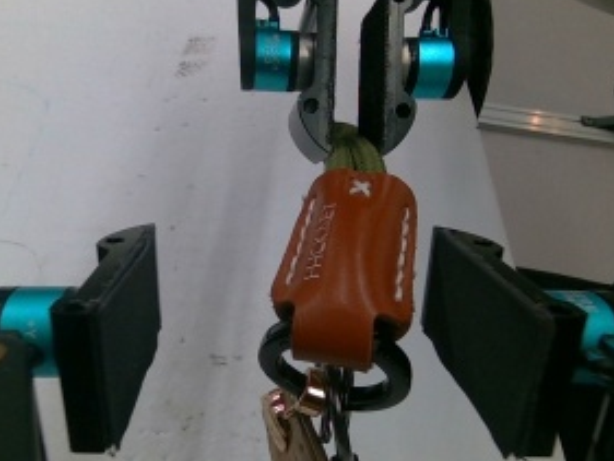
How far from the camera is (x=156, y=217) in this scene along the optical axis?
270 mm

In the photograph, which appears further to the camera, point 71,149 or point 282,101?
point 282,101

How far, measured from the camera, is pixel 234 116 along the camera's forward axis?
1.069 feet

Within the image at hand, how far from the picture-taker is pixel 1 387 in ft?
0.187

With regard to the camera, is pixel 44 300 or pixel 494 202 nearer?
pixel 44 300

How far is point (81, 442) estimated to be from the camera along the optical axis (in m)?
0.075

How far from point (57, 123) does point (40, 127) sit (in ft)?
0.038

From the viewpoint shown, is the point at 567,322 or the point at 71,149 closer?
the point at 567,322

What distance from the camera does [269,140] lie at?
0.317m

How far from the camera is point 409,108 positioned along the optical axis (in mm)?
126

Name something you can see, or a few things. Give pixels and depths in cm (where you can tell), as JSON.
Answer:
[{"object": "brass key", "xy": [298, 442]}, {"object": "orange leather sleeve", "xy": [346, 269], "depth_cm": 8.5}, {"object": "black ring", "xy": [387, 389]}]

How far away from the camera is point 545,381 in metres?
0.071

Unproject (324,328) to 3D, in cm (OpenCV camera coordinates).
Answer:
(0.3, 1.6, 8.0)

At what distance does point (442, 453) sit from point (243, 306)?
11.5 centimetres

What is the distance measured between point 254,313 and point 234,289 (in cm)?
1.7

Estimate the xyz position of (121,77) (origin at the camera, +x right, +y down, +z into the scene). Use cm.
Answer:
(-13.6, -11.2, 33.2)

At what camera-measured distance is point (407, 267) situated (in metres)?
0.090

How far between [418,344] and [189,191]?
156mm
